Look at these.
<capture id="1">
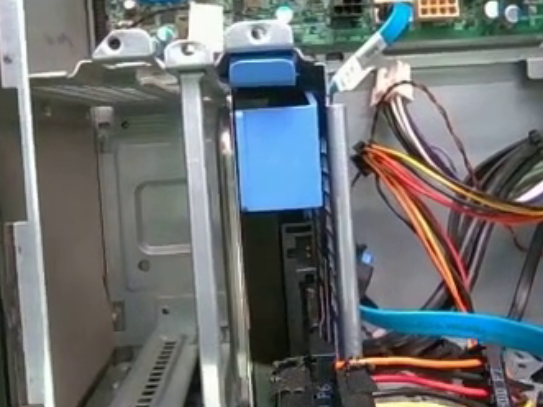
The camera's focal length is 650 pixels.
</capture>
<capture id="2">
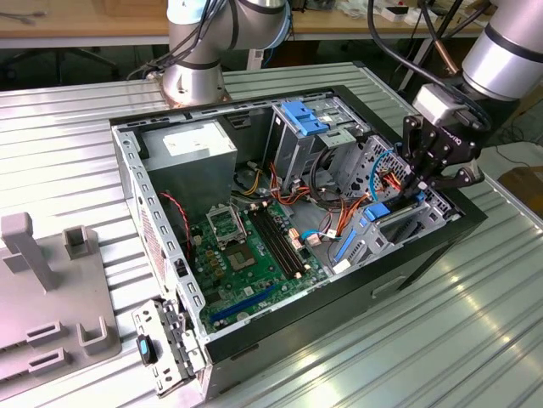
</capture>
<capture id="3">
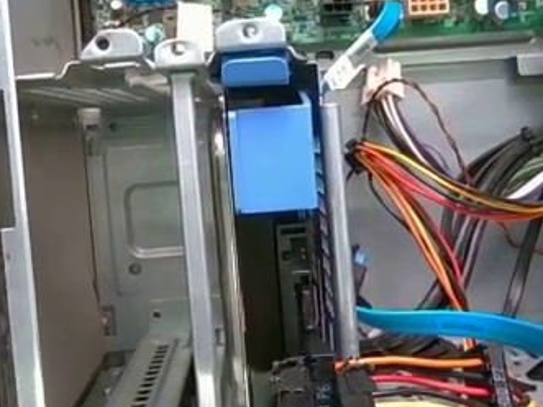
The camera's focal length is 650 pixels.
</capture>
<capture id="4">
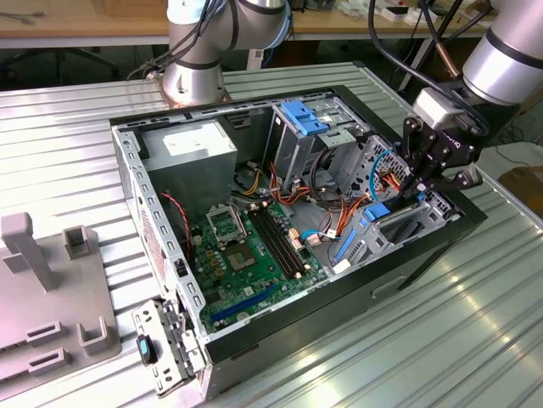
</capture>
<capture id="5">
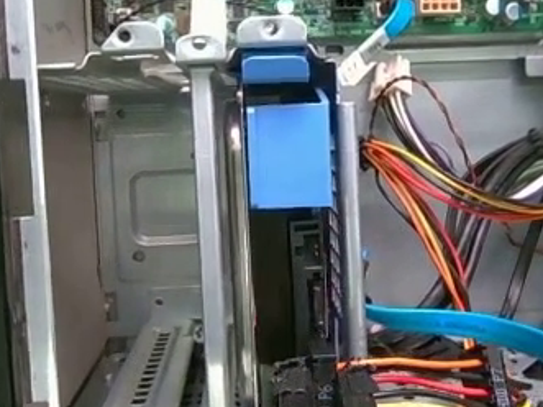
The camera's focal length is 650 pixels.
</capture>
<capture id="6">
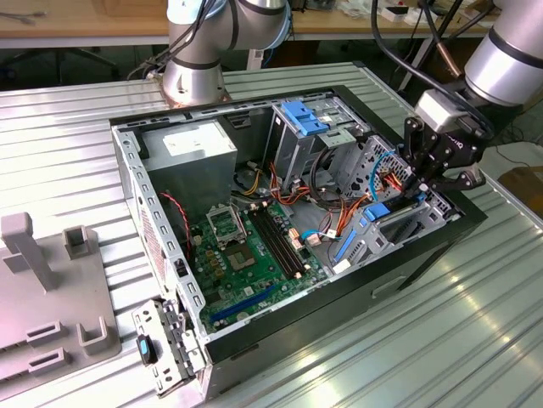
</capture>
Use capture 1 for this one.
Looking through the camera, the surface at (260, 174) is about seventeen centimetres away.
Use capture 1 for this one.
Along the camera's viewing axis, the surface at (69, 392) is twenty-four centimetres out.
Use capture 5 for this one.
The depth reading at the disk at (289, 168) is seventeen centimetres.
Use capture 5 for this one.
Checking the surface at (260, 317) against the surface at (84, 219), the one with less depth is the surface at (260, 317).
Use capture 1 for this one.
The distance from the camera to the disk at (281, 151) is seventeen centimetres.
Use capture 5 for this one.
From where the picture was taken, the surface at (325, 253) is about eighteen centimetres away.
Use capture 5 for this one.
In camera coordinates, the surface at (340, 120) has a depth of eighteen centimetres.
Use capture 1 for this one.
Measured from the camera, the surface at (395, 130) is thirty centimetres away.
